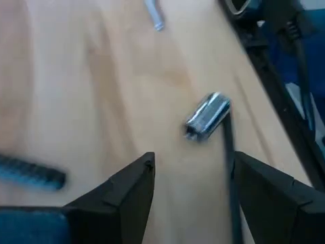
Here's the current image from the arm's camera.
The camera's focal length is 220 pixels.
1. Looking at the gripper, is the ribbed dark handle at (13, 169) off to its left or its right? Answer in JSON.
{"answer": "left"}
